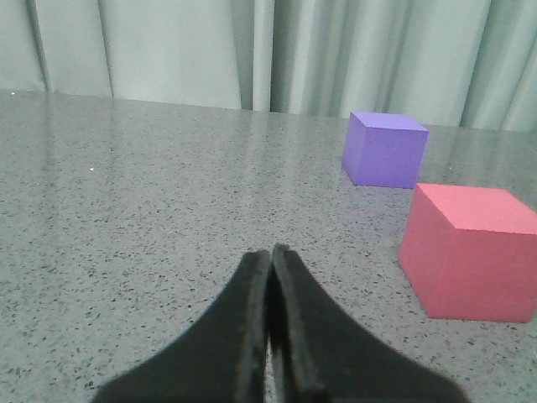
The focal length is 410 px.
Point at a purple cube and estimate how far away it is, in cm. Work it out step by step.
Position in the image: (384, 149)
Endpoints: (345, 146), (422, 153)
Size in pixels = sqrt((422 - 345)^2 + (153 - 146)^2) = 77 px
True size: about 7.9 cm
Distance from the camera = focal length * true size / size in pixels = 410 * 7.9 / 77 = 42.1 cm
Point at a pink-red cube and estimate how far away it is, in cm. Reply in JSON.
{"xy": [470, 249], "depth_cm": 21.8}
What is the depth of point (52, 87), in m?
0.617
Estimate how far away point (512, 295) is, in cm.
23.0
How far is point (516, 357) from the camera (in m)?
0.214
